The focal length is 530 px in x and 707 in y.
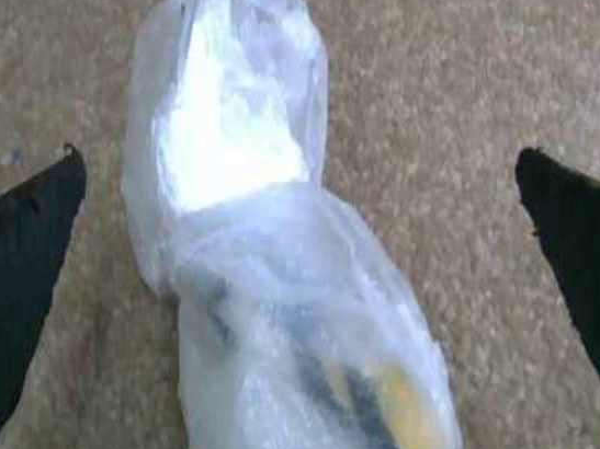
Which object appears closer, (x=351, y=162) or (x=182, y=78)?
(x=182, y=78)

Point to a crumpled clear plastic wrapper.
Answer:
(260, 262)

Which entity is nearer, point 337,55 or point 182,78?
point 182,78

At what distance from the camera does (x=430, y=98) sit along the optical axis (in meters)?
0.212

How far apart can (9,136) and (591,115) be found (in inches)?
8.84

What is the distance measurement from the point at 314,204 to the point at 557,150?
127 mm

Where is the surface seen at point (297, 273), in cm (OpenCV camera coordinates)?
(-0.1, 0.7, 10.7)

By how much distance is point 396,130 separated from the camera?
203 mm

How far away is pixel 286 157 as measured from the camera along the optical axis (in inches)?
4.92

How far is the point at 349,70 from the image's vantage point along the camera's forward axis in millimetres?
217

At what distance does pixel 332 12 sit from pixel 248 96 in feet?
0.403

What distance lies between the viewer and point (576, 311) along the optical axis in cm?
10.7

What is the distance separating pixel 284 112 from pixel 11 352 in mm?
71

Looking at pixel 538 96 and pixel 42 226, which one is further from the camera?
pixel 538 96

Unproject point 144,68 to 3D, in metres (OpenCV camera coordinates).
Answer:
(-0.042, -0.032, 0.138)

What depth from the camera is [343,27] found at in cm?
23.0

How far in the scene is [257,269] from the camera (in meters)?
0.107

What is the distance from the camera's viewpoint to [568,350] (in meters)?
0.165
